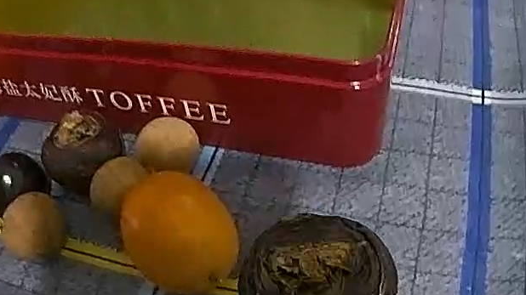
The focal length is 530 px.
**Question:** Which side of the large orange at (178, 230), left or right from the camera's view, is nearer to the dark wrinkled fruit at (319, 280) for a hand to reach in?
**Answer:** right

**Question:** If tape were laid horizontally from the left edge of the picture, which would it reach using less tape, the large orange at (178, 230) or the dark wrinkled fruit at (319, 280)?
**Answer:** the large orange

